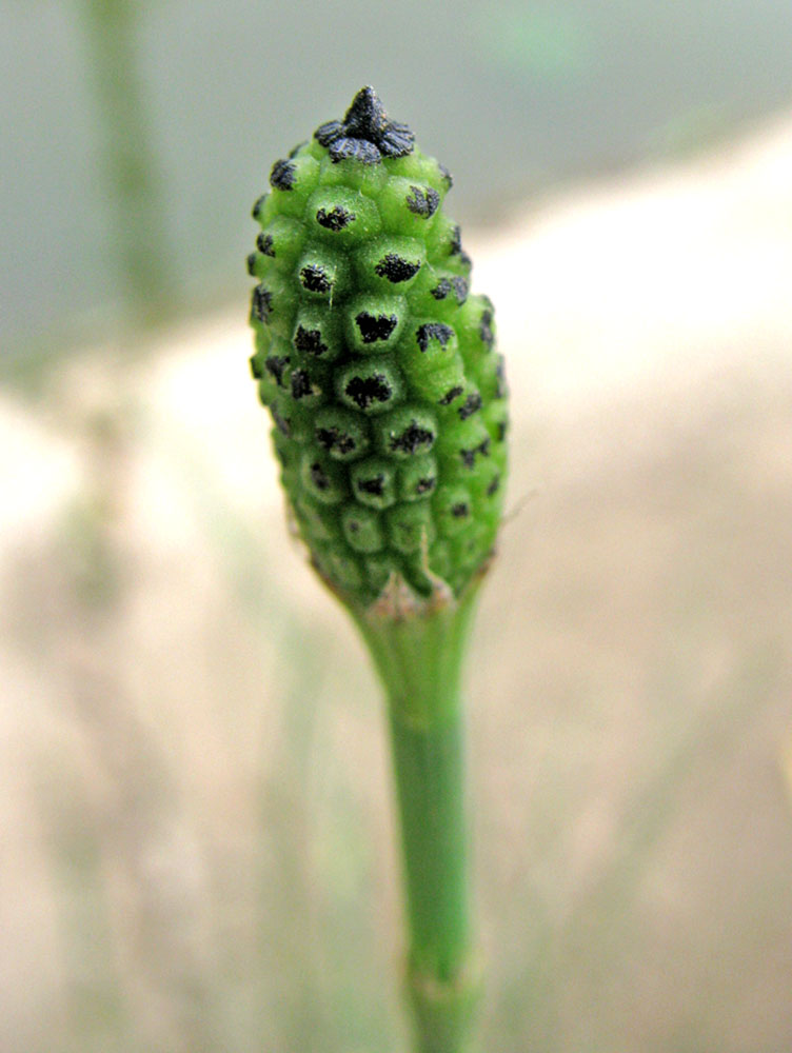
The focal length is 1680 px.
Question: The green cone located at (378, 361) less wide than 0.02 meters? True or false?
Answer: True.

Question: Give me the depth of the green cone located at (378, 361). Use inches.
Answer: 2 inches.

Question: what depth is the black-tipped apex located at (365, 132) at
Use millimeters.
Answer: 52 millimeters.

